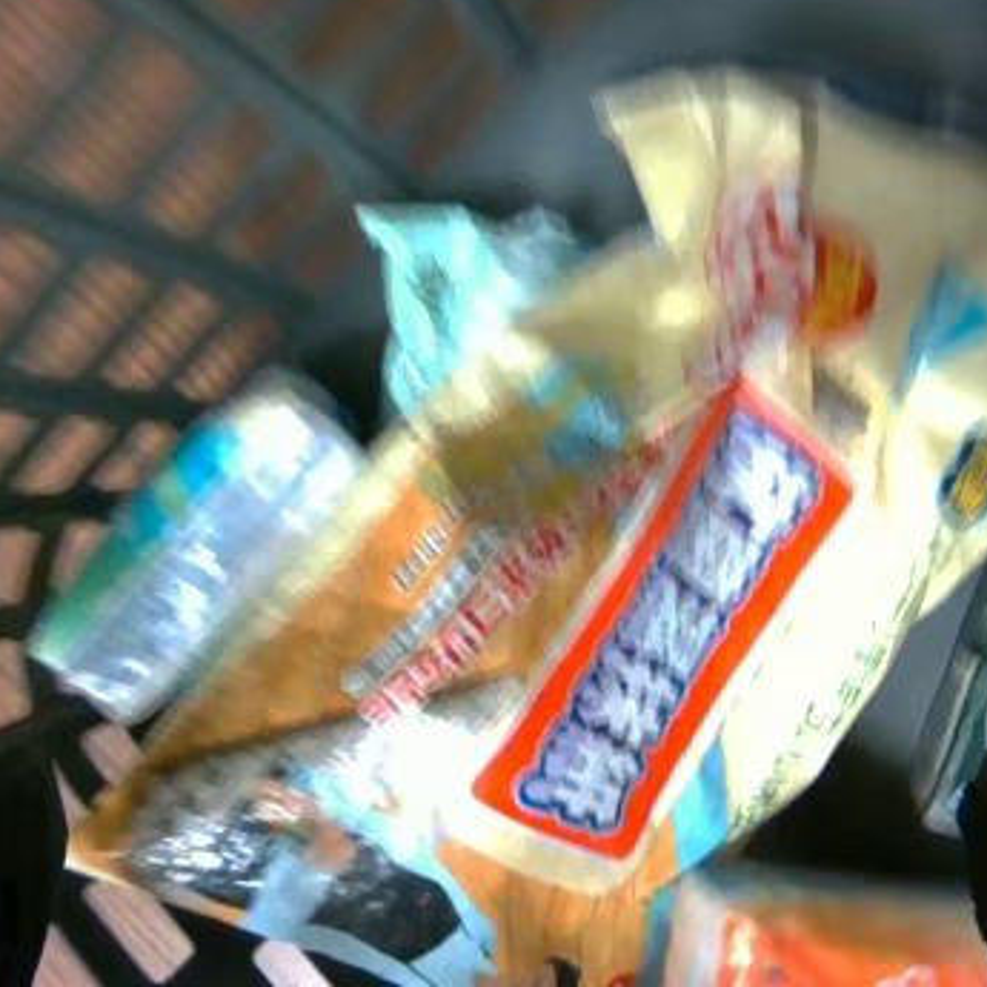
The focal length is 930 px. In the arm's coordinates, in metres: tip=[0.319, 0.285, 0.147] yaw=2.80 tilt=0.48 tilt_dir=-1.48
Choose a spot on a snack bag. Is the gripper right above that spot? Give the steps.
Snack bag: at (576, 630)
Going straight down, the gripper lands at: (590, 648)
Offset right in the image ~ -0.003 m
Offset up in the image ~ 0.003 m
Image right, in the arm's axes = (cos(yaw), sin(yaw)) = (cos(2.80), sin(2.80)) = (-0.942, 0.335)
Image up, in the arm's axes = (-sin(yaw), cos(yaw)) = (-0.335, -0.942)
Move = offset right * image right + offset up * image up = -0.003 * (-0.942, 0.335) + 0.003 * (-0.335, -0.942) = (0.002, -0.004) m
Target = tip + move = (0.319, 0.285) + (0.002, -0.004) = (0.321, 0.281) m
Distance to move = sqrt(0.002**2 + (-0.004)**2) = 0.004 m
Lined up (within 0.02 m)? 0.004 < 0.02, so yes
